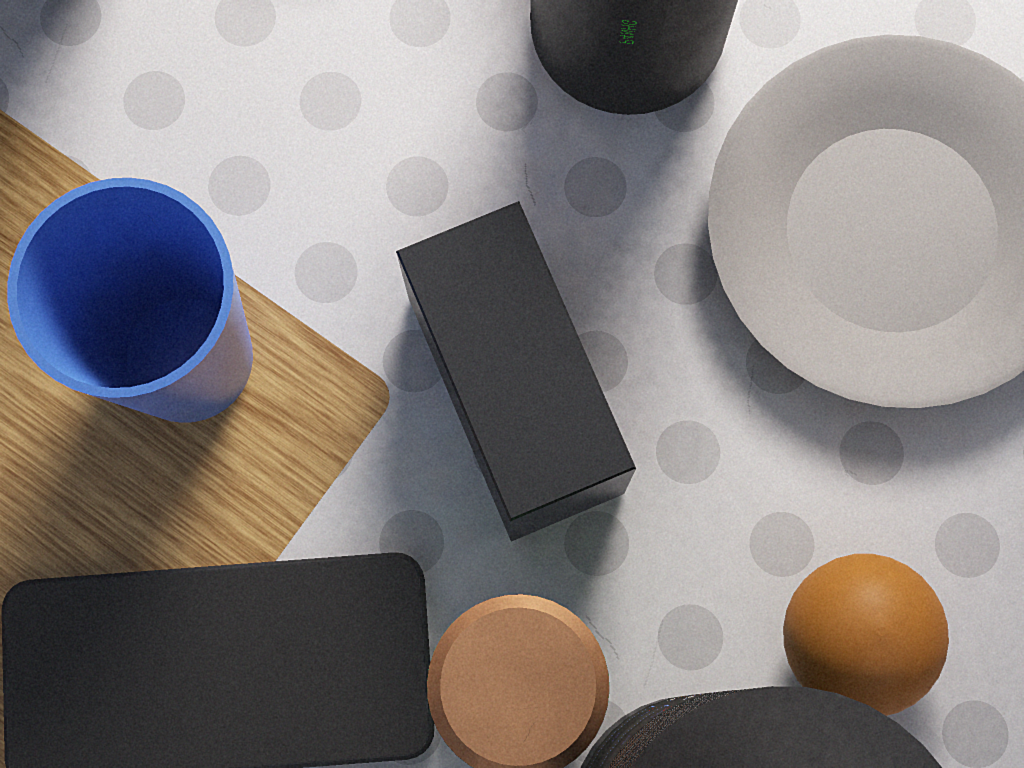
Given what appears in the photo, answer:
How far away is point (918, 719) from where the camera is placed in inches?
25.05

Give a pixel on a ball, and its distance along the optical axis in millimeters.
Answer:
(867, 632), 586 millimeters

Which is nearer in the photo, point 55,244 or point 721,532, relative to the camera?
point 55,244

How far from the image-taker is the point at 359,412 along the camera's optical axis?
658 millimetres

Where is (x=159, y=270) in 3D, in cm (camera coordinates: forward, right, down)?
(63.1, -12.6, -4.1)

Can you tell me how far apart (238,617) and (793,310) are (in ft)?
0.763

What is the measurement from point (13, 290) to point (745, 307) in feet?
0.849

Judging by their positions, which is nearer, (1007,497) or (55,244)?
(55,244)

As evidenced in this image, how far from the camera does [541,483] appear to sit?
581 millimetres

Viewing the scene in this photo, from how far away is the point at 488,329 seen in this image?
591 mm

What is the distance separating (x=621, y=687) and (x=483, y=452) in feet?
0.376

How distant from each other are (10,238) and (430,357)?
167mm

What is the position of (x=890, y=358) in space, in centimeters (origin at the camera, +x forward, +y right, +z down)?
(65.0, 14.0, -0.9)

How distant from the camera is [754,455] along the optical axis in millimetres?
654

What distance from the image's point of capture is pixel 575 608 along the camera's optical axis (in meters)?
0.644

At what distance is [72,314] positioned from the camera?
0.601m

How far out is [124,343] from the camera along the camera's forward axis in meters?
0.655

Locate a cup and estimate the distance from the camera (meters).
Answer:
(132, 300), 0.643 meters
